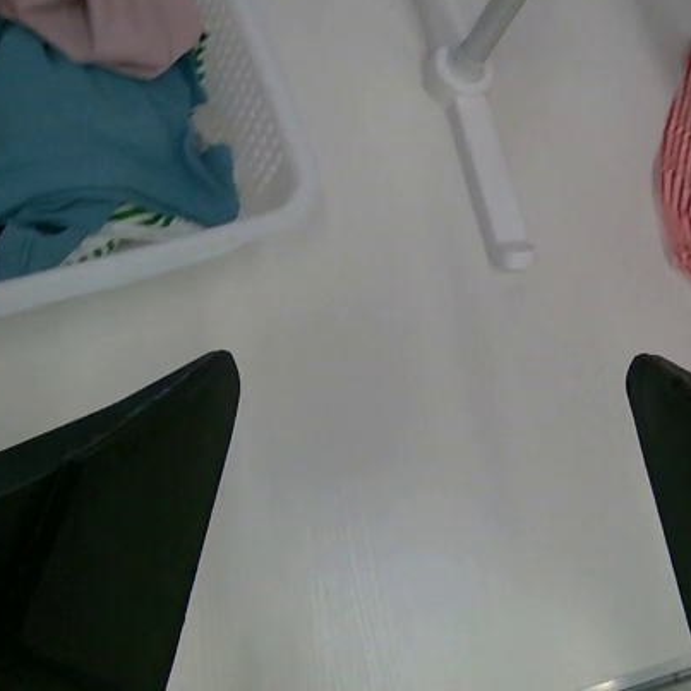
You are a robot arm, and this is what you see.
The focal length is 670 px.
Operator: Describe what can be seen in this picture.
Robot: Two dark gripper fingers reach over a white surface that holds a white basket of folded or bundled cloth, the white foot of a stand with a metal pole, and part of a red and white striped item at the right edge.
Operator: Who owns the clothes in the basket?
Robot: Can't tell from the photo
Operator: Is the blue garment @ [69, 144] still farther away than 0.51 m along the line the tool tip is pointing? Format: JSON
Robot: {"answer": false}
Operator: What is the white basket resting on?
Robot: A white surface
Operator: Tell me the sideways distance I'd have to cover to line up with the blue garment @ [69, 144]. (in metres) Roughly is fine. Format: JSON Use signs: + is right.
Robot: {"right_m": -0.21}
